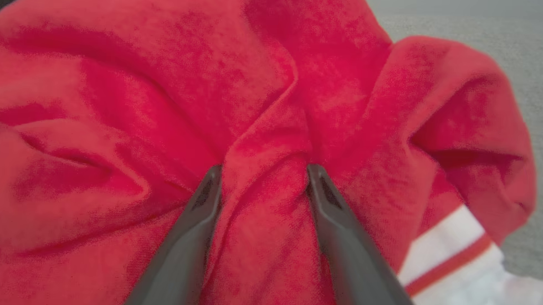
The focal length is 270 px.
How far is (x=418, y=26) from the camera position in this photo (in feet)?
0.628

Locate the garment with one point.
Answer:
(141,73)

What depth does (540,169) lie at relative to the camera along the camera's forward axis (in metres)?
0.108

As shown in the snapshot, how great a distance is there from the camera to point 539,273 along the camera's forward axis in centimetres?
8.6

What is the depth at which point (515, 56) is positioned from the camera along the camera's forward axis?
0.158 m

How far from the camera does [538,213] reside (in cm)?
9.8

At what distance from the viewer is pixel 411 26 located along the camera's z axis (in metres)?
0.192

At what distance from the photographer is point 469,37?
177 millimetres

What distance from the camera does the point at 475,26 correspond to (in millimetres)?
187
